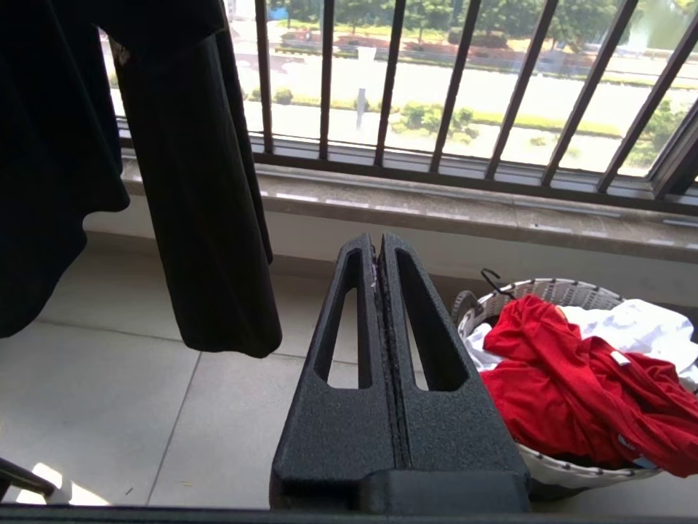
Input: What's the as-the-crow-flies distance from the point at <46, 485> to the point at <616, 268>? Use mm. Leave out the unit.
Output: 1333
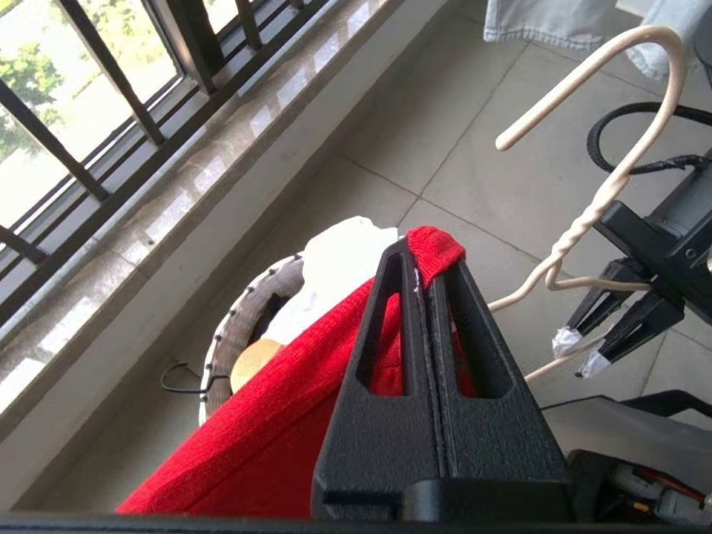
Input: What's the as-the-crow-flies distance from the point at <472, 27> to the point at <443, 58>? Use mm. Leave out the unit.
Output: 150
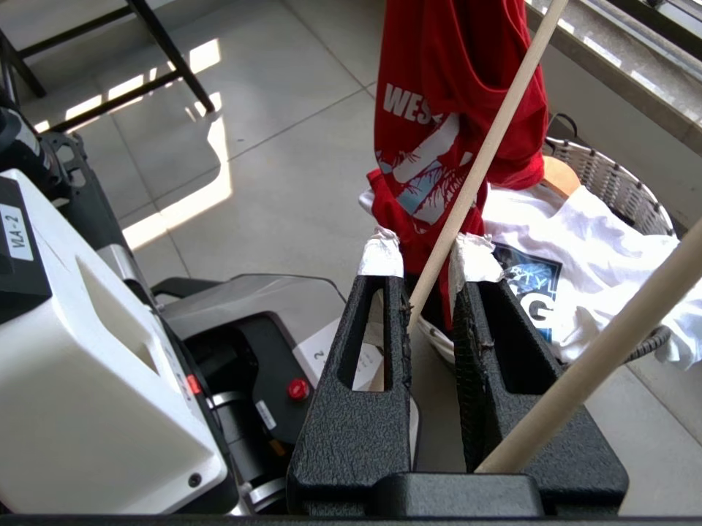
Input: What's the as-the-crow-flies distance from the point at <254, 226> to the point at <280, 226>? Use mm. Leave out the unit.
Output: 63
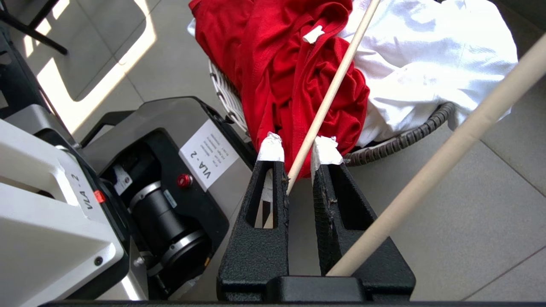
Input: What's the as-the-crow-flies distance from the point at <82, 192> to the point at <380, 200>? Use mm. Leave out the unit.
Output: 587
